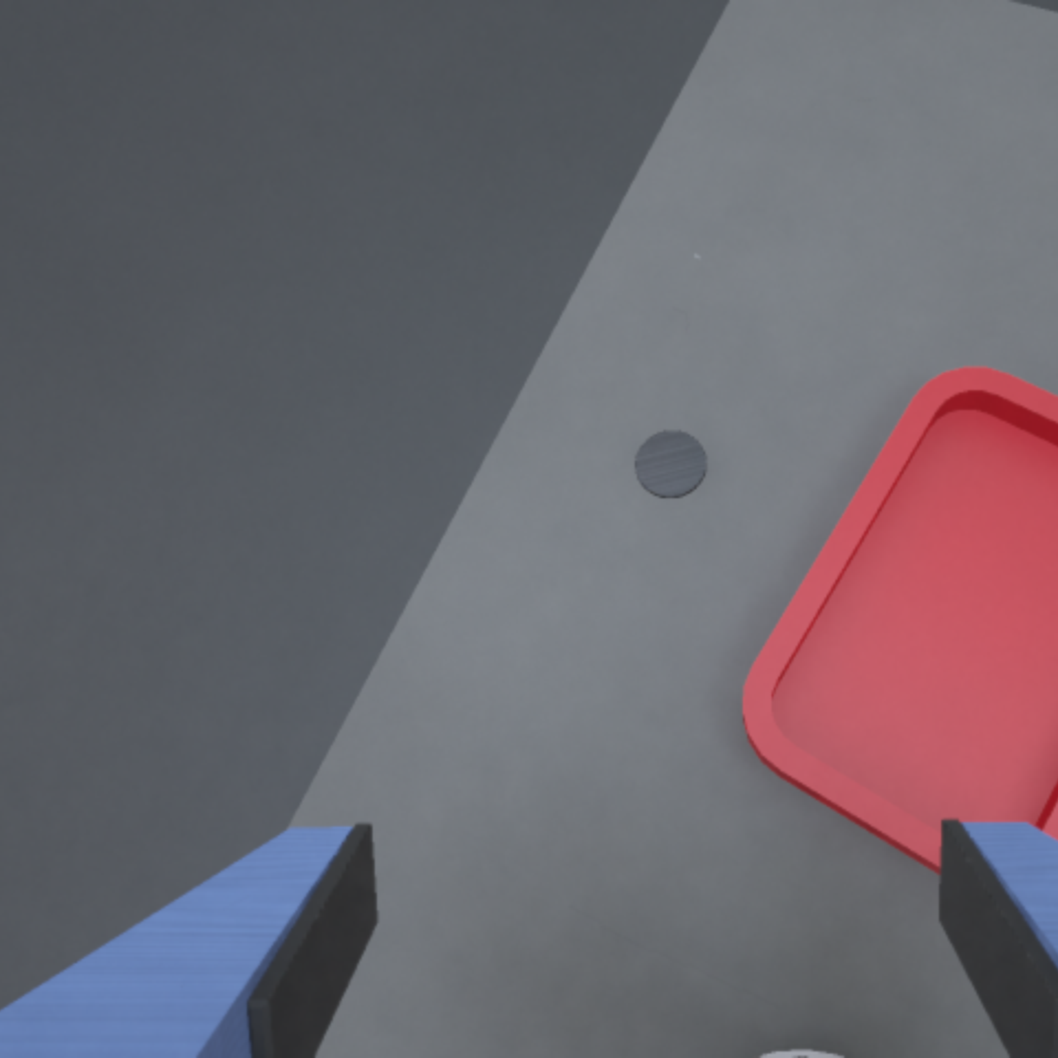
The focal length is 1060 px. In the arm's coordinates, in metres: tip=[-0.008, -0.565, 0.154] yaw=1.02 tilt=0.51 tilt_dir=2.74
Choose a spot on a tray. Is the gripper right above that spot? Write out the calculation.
Tray: pixel (984, 616)
Where the gripper would land: (709, 888)
Gap right in the image ≈ 0.073 m
Gap up in the image ≈ 0.066 m
Image right, in the arm's axes = (cos(yaw), sin(yaw)) = (cos(1.02), sin(1.02)) = (0.523, 0.852)
Image up, in the arm's axes = (-sin(yaw), cos(yaw)) = (-0.852, 0.523)
Move = gap right * image right + gap up * image up = 0.073 * (0.523, 0.852) + 0.066 * (-0.852, 0.523) = (-0.018, 0.097) m
New position = tip + move = (-0.008, -0.565) + (-0.018, 0.097) = (-0.026, -0.468) m
Length of the move = sqrt((-0.018)^2 + 0.097^2) = 0.099 m
Lined up (within 0.02 m)? 0.099 >= 0.02, so no
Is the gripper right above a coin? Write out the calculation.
Coin: pixel (671, 463)
Where the gripper would land: (709, 888)
Gap right in the image ≈ -0.007 m
Gap up in the image ≈ 0.114 m
Image right, in the arm's axes = (cos(yaw), sin(yaw)) = (cos(1.02), sin(1.02)) = (0.523, 0.852)
Image up, in the arm's axes = (-sin(yaw), cos(yaw)) = (-0.852, 0.523)
Move = gap right * image right + gap up * image up = -0.007 * (0.523, 0.852) + 0.114 * (-0.852, 0.523) = (-0.101, 0.054) m
New position = tip + move = (-0.008, -0.565) + (-0.101, 0.054) = (-0.109, -0.511) m
Length of the move = sqrt((-0.101)^2 + 0.054^2) = 0.115 m
Lined up (within 0.02 m)? 0.115 >= 0.02, so no
